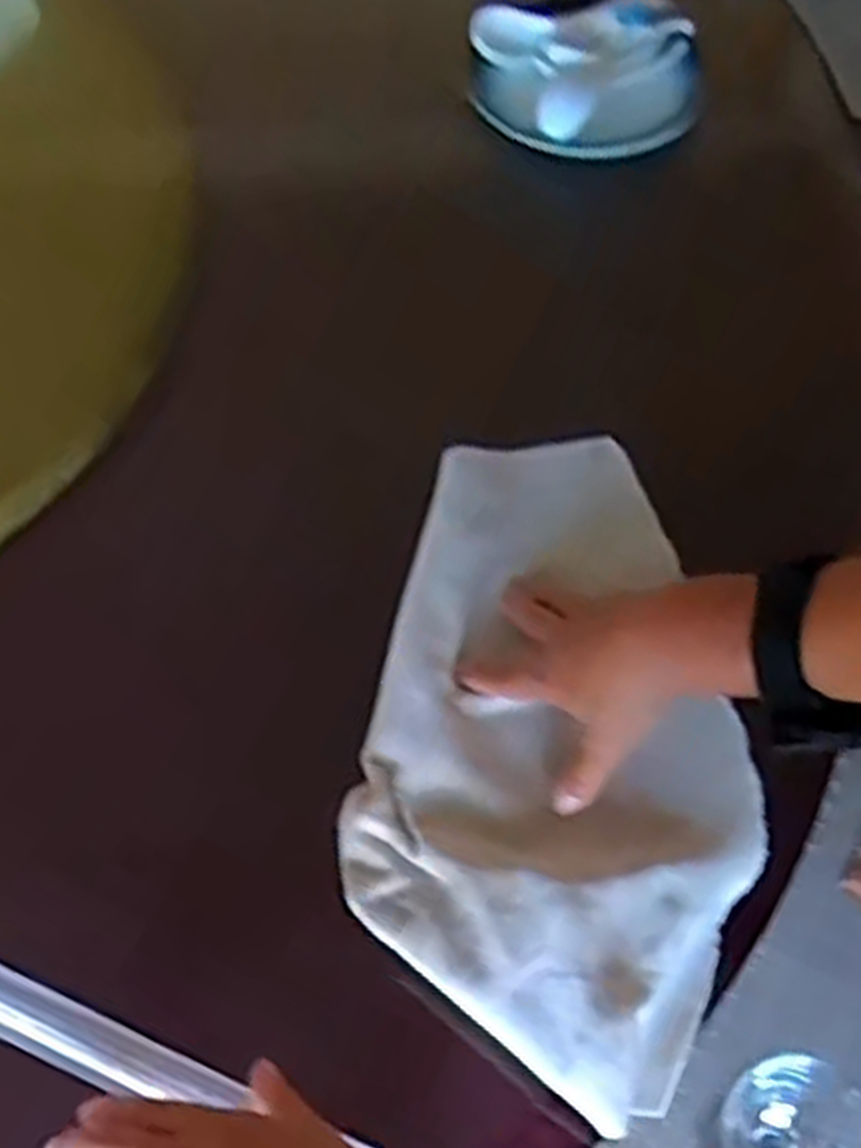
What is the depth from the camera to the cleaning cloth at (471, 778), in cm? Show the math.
Edges: (624, 455), (467, 1021)
Physical size across the view ~ 33.1 cm
Size in pixels = sqrt((624 - 467)**2 + (1021 - 455)**2) = 587 px
Focal length ~ 1200 px
Depth = focal length * physical size / size in pixels = 1200 * 33.1 / 587 = 67.7 cm
